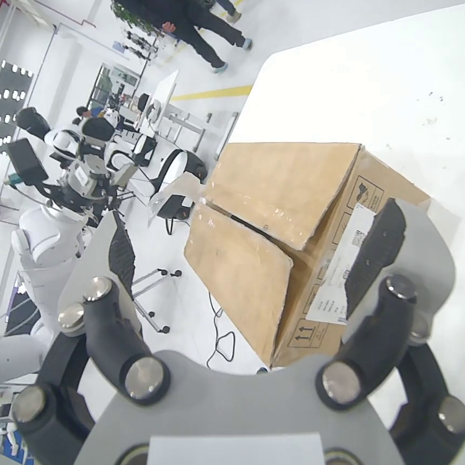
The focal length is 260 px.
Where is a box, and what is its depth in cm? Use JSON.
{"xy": [272, 221], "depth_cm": 31.1}
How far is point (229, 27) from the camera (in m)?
2.659
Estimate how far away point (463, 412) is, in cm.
6.4
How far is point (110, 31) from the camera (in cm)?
600.7
